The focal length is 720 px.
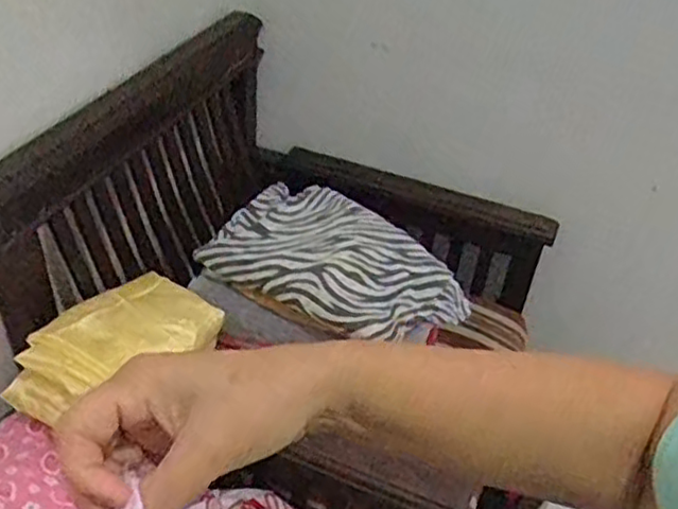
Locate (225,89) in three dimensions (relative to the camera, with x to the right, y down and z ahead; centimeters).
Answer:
(-19.1, -27.7, 121.5)

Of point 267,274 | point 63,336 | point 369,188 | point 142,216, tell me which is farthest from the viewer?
point 369,188

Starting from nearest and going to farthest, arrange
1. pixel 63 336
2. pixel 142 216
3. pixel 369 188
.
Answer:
pixel 63 336
pixel 142 216
pixel 369 188

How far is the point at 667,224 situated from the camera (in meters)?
1.145

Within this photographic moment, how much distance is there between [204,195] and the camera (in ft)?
3.982

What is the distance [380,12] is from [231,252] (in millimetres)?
444

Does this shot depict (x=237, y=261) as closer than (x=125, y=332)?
No

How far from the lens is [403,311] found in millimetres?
952

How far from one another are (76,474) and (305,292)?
2.178 feet

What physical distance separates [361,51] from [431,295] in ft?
1.574

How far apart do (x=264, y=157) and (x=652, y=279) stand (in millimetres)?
718

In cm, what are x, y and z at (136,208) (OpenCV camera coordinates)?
(-30.0, -6.8, 106.7)

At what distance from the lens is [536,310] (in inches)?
54.77

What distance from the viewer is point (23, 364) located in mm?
869

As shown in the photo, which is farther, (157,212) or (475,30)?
(157,212)

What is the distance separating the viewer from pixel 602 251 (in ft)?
4.065

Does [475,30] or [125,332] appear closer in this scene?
[125,332]

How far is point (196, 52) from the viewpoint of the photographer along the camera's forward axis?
1.137m

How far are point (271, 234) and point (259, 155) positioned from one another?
33.8cm

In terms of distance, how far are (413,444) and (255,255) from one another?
0.670m

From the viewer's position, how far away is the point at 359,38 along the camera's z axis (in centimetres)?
120.4

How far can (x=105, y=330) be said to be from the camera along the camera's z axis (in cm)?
89.3

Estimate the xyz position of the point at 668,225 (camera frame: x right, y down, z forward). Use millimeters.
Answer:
(521, -46, 1144)
